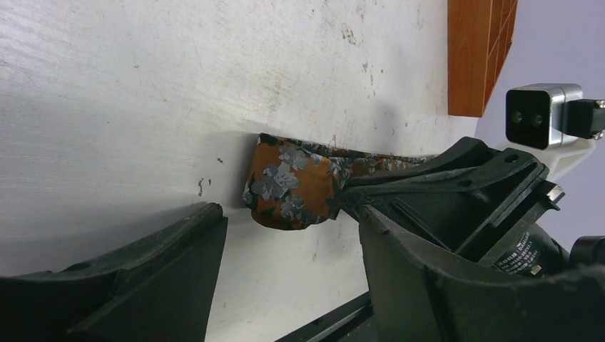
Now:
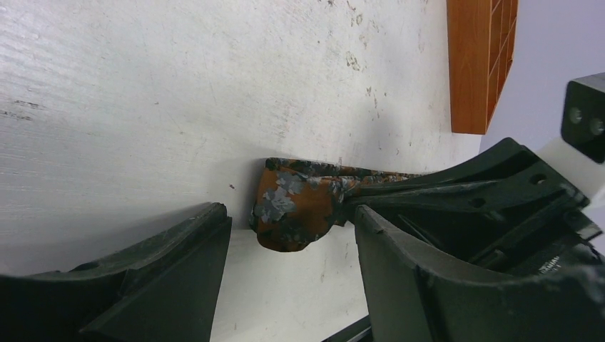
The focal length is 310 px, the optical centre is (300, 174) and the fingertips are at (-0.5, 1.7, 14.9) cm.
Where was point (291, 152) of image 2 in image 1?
[283, 128]
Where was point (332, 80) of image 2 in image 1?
[326, 52]
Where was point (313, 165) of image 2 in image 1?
[304, 145]
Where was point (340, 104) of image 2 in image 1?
[335, 79]
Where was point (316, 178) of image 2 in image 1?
[318, 155]
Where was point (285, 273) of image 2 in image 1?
[275, 252]
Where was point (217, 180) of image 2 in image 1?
[204, 153]
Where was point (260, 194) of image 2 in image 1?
[258, 171]
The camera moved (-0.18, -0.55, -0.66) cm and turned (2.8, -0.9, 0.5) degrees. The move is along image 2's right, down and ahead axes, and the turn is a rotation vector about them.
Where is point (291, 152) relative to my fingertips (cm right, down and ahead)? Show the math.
In image 1: (283, 128)
Lens distortion: small
Corrected for the turn = (283, 128) rotated by (-2.8, 0.9, -0.5) degrees = (288, 144)
Shift in y = 144 - 152 = -8 px, too small to triangulate
Depth: about 19.3 cm
Right of the camera = (x - centre x) * depth / focal length = (291 - 300) * 19.3 / 310 = -0.6 cm
Down from the camera = (y - centre y) * depth / focal length = (152 - 174) * 19.3 / 310 = -1.4 cm
Offset = (right, down, depth) - fingertips = (-0.6, -1.4, 19.3) - (-0.5, 1.7, 14.9) = (-0.1, -3.1, 4.4) cm
Between the fingers? no
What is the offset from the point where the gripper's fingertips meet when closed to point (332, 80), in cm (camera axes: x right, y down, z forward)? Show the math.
In image 1: (326, 52)
Lens distortion: small
Corrected for the turn = (326, 52) rotated by (-2.8, 0.9, -0.5) degrees = (329, 69)
Shift in y = 69 - 80 = -11 px
Pixels from centre = 69 - 174 = -105 px
Depth = (focal length * move down - pixels from centre * move ahead) / shift = (310 * (-0.55) - (-105) * (-0.66)) / (-11) = (-170.5 - 69.3) / (-11) = -239.8 / (-11) = 21.8 cm
Right of the camera = (x - centre x) * depth / focal length = (332 - 300) * 21.8 / 310 = 2.3 cm
Down from the camera = (y - centre y) * depth / focal length = (80 - 174) * 21.8 / 310 = -6.6 cm
Offset = (right, down, depth) - fingertips = (2.3, -6.6, 21.8) - (-0.5, 1.7, 14.9) = (2.8, -8.3, 6.9) cm
Between the fingers? no
